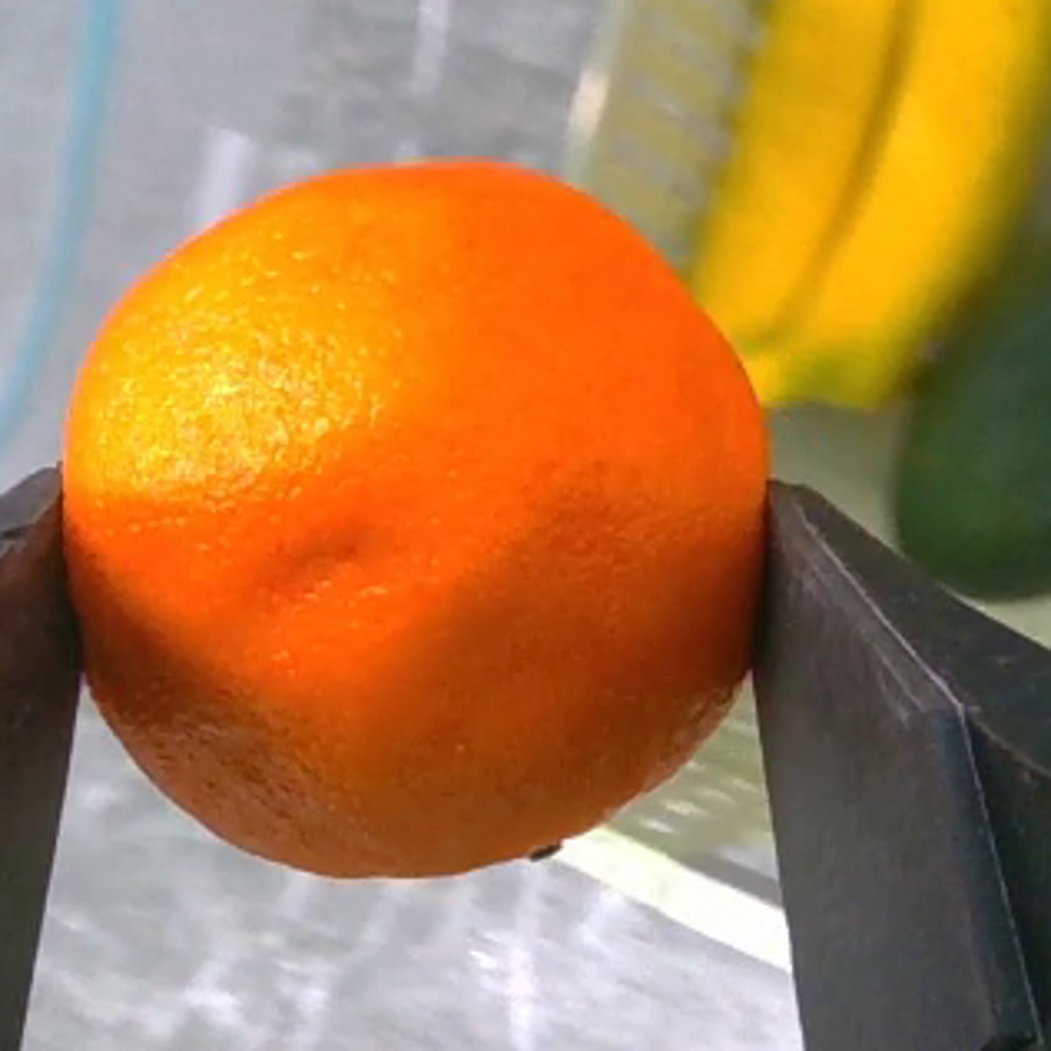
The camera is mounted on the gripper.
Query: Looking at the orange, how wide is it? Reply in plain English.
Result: A gripper closing on the orange needs an opening of about 2.5 inches.
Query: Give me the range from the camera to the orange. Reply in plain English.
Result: Measured from the camera, the orange is 4.7 inches away.
